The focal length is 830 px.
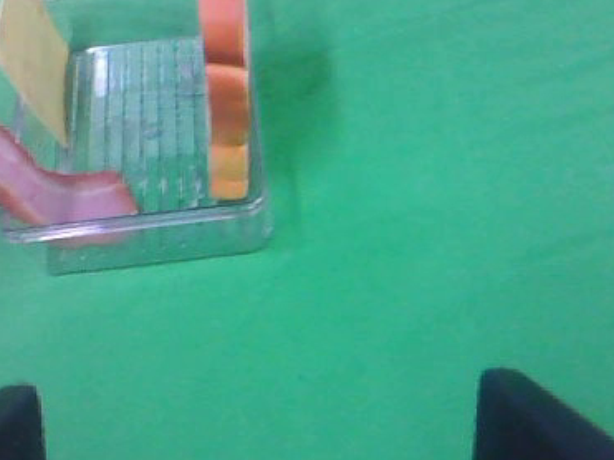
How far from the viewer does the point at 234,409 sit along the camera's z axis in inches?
15.11

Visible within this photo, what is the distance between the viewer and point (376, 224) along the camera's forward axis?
43.6 centimetres

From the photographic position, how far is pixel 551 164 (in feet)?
1.474

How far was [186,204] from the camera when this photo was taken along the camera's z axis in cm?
44.8

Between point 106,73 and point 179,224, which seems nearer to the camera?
point 179,224

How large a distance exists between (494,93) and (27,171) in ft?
0.858

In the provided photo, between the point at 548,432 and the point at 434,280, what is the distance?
31.8 cm

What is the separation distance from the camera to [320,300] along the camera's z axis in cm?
41.3

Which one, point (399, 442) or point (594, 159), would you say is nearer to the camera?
point (399, 442)

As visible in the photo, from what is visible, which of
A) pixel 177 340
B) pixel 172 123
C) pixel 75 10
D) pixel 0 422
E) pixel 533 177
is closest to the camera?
pixel 0 422

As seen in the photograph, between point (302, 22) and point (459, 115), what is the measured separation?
122mm

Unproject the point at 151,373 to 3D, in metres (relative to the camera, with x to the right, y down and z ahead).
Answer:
(-0.075, 0.069, 0.396)

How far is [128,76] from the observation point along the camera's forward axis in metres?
0.508

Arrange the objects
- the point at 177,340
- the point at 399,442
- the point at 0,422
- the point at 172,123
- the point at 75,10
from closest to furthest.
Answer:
1. the point at 0,422
2. the point at 399,442
3. the point at 177,340
4. the point at 172,123
5. the point at 75,10

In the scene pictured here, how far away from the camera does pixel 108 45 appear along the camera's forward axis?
20.63 inches

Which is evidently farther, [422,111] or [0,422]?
[422,111]

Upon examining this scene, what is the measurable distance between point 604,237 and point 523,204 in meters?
0.041

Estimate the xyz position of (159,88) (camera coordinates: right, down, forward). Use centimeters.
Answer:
(-9.0, -8.7, 50.0)

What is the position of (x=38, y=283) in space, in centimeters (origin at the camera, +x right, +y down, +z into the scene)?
(-14.1, 2.8, 42.8)

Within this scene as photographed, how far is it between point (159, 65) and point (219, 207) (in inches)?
6.20

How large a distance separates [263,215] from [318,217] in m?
0.030

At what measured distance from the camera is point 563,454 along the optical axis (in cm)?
9.5

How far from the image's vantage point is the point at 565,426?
10.1 centimetres
